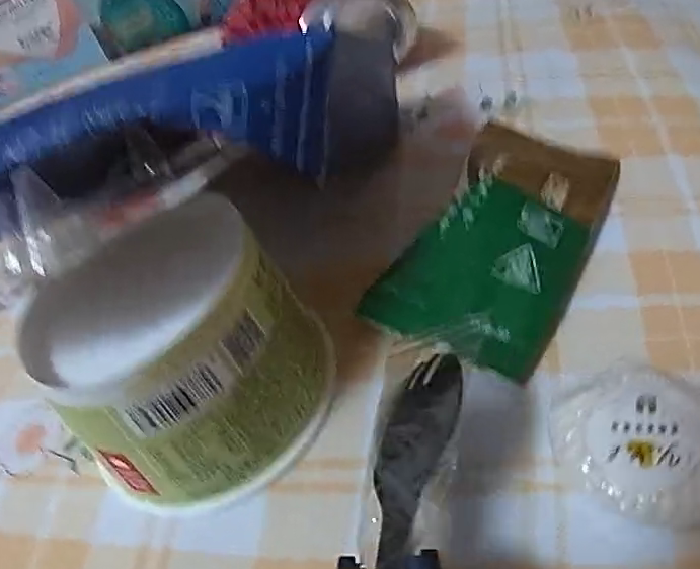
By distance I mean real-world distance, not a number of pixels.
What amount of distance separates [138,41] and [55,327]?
1.435 feet

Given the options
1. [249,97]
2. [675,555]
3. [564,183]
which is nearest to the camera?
[675,555]

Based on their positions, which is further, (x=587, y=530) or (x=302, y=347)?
(x=302, y=347)

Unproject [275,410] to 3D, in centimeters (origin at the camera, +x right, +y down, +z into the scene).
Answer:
(-2.0, 3.3, 16.2)

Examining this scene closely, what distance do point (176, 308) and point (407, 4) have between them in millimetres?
230

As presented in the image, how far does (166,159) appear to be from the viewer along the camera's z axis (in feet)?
0.506

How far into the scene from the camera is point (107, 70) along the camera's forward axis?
18.96 inches

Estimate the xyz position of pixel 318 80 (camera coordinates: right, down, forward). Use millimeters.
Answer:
(-8, -54, 157)

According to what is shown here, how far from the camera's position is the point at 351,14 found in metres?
0.283

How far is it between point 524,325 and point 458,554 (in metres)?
0.068

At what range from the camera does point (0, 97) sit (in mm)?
654

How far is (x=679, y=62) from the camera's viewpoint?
0.277 m

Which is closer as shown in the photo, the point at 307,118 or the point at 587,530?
the point at 587,530

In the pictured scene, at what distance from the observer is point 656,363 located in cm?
15.9

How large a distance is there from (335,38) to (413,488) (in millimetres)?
113

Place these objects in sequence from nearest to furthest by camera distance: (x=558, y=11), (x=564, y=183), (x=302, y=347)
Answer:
(x=302, y=347) < (x=564, y=183) < (x=558, y=11)

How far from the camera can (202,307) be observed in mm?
142

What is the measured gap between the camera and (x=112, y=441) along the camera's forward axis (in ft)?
0.486

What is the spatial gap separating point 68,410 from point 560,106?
0.754ft

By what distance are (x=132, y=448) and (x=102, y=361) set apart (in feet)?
0.081

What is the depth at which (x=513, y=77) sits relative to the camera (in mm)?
290

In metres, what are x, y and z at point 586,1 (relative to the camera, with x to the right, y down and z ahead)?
(0.143, -0.188, 0.351)
